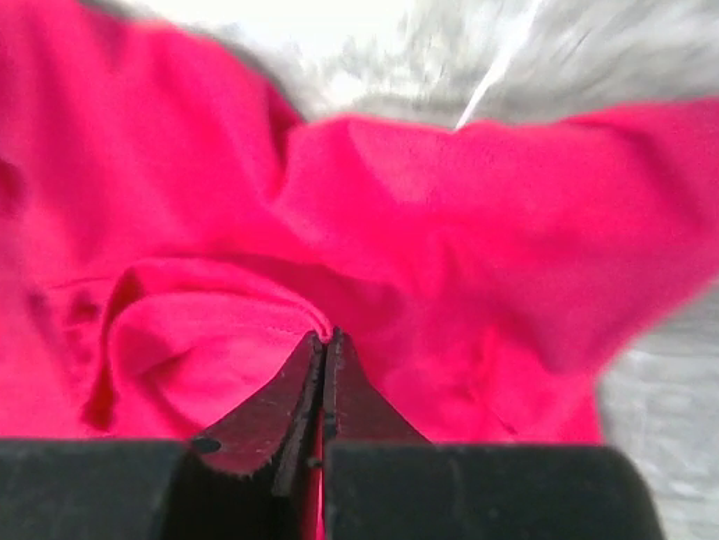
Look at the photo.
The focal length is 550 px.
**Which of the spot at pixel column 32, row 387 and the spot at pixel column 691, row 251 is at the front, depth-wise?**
spot at pixel column 691, row 251

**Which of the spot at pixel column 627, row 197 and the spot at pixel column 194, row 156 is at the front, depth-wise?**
spot at pixel column 627, row 197

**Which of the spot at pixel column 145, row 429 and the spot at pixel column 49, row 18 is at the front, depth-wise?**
spot at pixel column 49, row 18

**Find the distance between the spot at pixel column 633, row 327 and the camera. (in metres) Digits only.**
0.167

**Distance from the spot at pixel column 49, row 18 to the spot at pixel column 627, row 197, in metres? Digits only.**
0.186

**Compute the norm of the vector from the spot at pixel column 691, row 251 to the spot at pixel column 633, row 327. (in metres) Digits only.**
0.028

